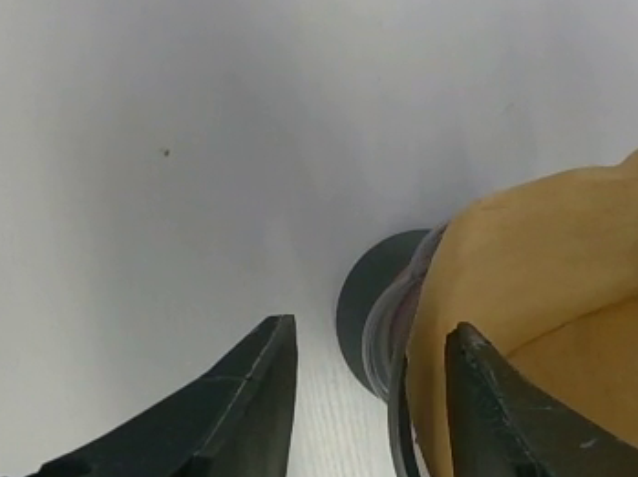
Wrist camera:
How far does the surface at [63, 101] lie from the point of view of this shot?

35.4 centimeters

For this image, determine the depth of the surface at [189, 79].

35.8 centimeters

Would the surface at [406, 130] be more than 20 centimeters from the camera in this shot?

Yep

